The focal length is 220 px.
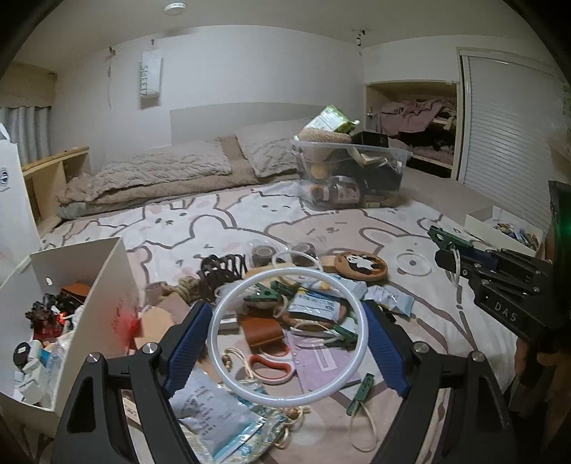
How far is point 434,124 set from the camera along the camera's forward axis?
0.94 m

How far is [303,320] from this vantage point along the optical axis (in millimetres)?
262

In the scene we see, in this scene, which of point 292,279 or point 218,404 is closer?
point 218,404

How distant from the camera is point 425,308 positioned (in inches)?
10.98

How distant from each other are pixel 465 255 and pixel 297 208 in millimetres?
529

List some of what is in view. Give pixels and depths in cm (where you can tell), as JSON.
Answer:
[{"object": "large white ring", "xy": [228, 360]}, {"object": "white open box", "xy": [96, 285], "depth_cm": 17.7}, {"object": "clear plastic bin", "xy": [349, 171]}]

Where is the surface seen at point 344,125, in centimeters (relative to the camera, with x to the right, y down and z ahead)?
(17.8, -34.4, 54.9)

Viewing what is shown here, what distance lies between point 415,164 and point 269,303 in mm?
1411

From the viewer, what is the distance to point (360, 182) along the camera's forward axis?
0.62 meters

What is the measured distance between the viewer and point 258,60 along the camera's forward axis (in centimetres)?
98.0

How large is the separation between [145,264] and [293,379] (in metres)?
0.39

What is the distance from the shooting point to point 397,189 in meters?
0.65

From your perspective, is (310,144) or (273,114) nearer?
(310,144)

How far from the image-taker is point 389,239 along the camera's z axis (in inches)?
18.90

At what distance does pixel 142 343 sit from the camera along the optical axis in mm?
208

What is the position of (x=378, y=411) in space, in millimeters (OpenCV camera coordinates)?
(96, 169, 159)

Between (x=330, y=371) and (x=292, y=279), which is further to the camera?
(x=292, y=279)

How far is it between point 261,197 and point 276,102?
853 millimetres
